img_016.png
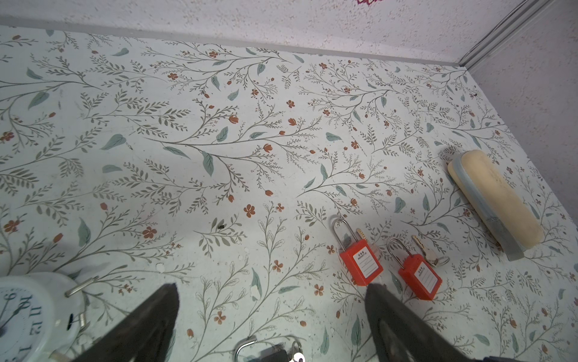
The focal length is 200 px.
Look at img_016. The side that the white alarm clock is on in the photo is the left.
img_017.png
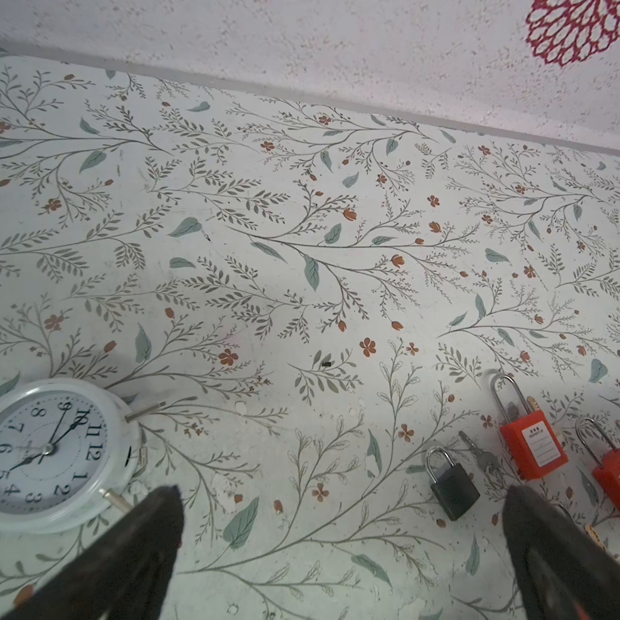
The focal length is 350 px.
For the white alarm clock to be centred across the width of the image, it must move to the right.
